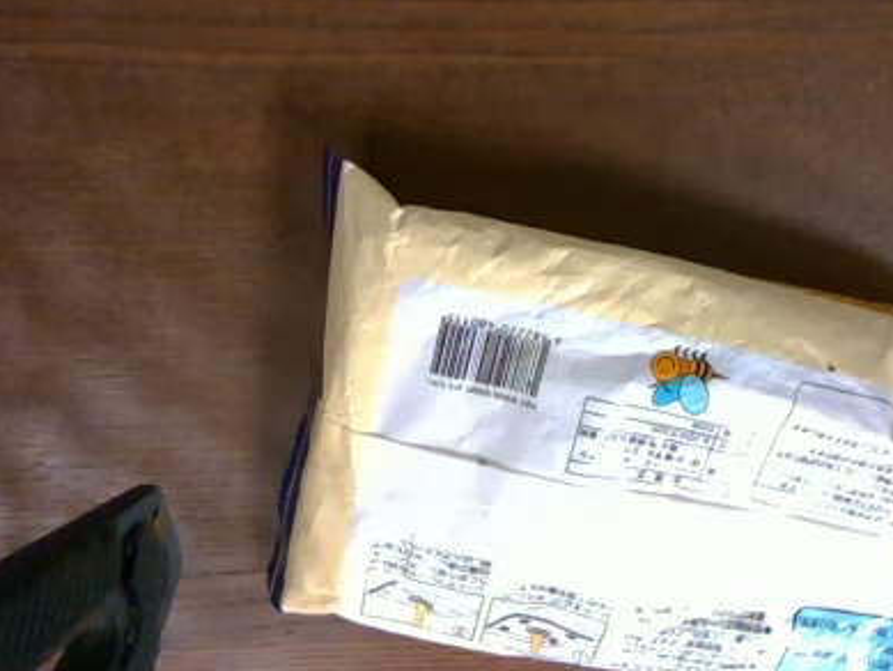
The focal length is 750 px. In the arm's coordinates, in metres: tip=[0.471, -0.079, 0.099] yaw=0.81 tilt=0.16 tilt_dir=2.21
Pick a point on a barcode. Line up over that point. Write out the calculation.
Barcode: pixel (487, 352)
Going straight down, the gripper lands at: (536, 318)
Gap right in the image ≈ -0.011 m
Gap up in the image ≈ -0.008 m
Image right, in the arm's axes = (cos(yaw), sin(yaw)) = (cos(0.81), sin(0.81)) = (0.689, 0.724)
Image up, in the arm's axes = (-sin(yaw), cos(yaw)) = (-0.724, 0.689)
Move = gap right × image right + gap up × image up = -0.011 × (0.689, 0.724) + (-0.008) × (-0.724, 0.689) = (-0.002, -0.013) m
New position = tip + move = (0.471, -0.079) + (-0.002, -0.013) = (0.469, -0.092) m
Length of the move = √((-0.002)² + (-0.013)²) = 0.013 m
Lined up to begin with (within 0.02 m)? 0.013 < 0.02, so yes
